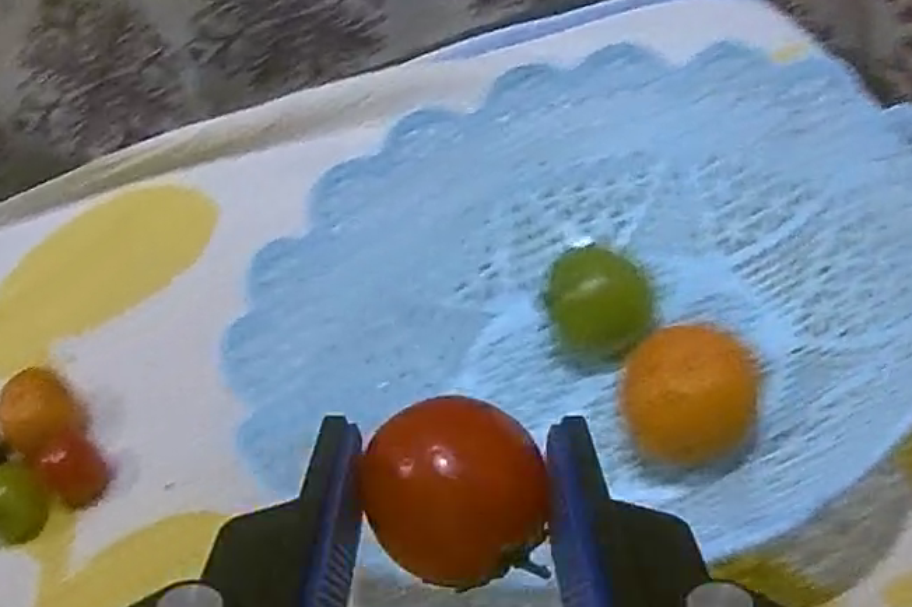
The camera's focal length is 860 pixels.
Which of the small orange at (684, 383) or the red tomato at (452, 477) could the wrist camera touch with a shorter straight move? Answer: the red tomato
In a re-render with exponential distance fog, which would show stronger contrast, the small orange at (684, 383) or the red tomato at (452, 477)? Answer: the red tomato
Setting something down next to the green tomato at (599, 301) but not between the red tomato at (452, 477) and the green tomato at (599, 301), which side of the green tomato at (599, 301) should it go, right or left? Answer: right
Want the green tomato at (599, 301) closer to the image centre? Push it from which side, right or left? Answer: right
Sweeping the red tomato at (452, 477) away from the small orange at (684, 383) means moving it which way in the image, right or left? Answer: left
